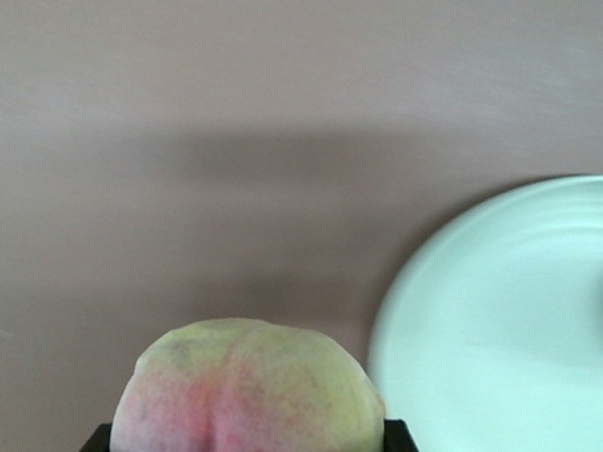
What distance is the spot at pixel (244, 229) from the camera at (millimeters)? roughly 327 mm
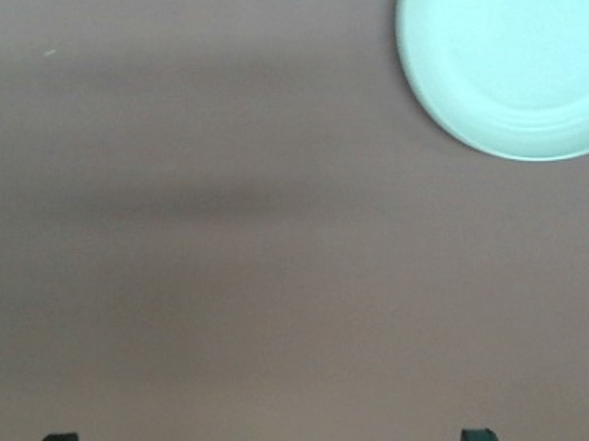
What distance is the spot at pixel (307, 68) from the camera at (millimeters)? roughly 520 mm
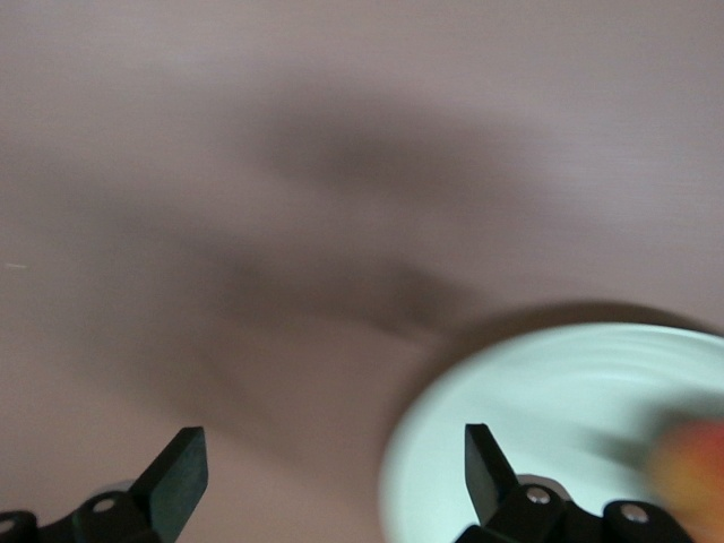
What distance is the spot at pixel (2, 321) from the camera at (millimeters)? roughly 324 mm
